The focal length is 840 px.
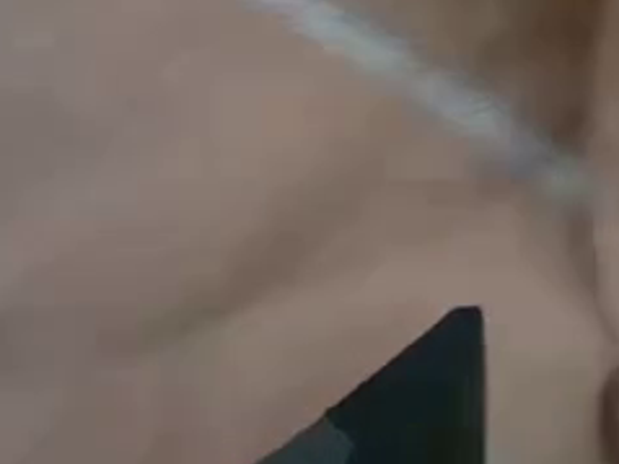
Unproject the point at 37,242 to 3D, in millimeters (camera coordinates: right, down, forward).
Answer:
(-37, 1, 131)

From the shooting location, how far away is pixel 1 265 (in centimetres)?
13.0

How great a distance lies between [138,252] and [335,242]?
28 mm

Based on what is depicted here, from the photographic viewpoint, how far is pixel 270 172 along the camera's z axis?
0.134 metres

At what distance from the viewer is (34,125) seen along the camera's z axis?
0.134 metres

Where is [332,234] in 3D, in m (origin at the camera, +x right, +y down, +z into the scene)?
(0.004, 0.000, 0.128)

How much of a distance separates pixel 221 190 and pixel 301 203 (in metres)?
0.012

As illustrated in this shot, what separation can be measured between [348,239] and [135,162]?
3.4 centimetres

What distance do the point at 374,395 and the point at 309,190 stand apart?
5.6cm

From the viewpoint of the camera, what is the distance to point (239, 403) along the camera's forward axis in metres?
0.125

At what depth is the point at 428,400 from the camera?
3.05 inches

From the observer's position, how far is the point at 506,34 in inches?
5.40

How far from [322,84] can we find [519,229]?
0.040m

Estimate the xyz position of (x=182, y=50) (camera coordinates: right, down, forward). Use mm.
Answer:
(-19, -28, 138)

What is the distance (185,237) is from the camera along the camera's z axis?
132 millimetres

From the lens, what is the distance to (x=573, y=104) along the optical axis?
0.134 metres

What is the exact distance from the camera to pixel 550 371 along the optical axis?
124 millimetres
